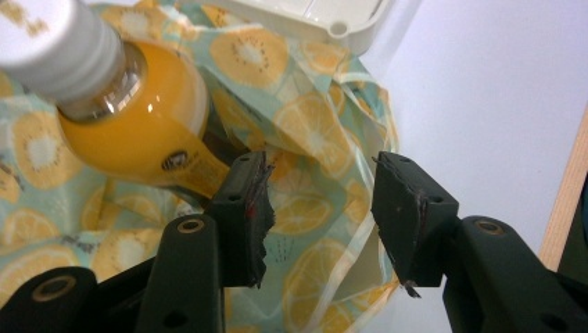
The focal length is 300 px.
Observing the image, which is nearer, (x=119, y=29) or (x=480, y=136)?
(x=119, y=29)

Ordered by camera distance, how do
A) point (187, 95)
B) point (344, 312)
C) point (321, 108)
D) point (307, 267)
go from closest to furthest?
1. point (187, 95)
2. point (307, 267)
3. point (321, 108)
4. point (344, 312)

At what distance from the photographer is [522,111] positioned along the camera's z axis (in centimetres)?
22.3

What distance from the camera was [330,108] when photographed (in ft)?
0.551

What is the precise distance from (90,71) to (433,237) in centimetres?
10.6

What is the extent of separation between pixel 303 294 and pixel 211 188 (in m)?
0.070

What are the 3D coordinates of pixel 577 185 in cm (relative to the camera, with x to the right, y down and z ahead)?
(19.4, 1.3, 20.5)

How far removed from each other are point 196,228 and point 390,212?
0.185 feet

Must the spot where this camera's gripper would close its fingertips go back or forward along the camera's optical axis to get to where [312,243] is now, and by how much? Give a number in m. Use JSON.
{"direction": "forward", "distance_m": 0.044}

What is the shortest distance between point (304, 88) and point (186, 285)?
13.8cm

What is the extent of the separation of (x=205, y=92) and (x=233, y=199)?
0.068 metres

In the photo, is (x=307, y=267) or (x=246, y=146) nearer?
(x=307, y=267)

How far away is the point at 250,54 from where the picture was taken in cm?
18.2

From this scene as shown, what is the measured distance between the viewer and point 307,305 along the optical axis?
5.46 inches

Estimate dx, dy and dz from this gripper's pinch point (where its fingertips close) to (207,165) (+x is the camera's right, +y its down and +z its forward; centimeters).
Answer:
(-5.0, -0.8, 2.8)

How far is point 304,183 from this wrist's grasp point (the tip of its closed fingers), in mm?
104

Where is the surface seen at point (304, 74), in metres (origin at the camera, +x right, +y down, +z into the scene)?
(0.006, -0.053, 0.171)

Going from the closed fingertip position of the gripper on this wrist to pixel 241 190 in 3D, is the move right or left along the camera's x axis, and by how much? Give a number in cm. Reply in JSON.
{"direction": "left", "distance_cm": 2.4}

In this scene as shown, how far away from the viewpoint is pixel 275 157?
0.747 feet

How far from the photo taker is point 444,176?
217 mm

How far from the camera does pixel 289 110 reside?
174mm

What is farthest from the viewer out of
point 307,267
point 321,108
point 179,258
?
point 321,108

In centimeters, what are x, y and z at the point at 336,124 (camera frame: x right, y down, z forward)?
(2.4, -2.4, 17.0)

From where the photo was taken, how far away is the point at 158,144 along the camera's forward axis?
111 mm

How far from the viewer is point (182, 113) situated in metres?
0.113

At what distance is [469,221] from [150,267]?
0.076 meters

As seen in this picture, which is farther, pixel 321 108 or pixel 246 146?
pixel 246 146
